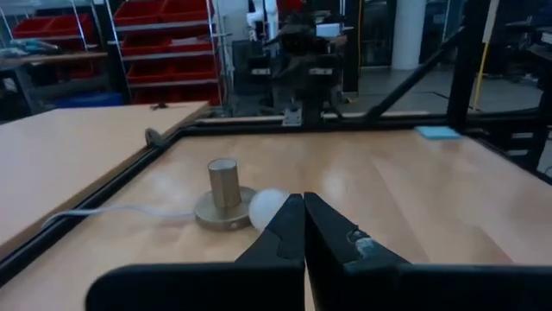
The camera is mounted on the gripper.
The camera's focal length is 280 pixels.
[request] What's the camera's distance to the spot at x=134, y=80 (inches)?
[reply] 144
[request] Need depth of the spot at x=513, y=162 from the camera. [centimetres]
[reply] 52
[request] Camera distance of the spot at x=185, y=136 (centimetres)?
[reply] 77
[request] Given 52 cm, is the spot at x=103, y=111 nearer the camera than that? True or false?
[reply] false
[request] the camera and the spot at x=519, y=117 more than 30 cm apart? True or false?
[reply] true
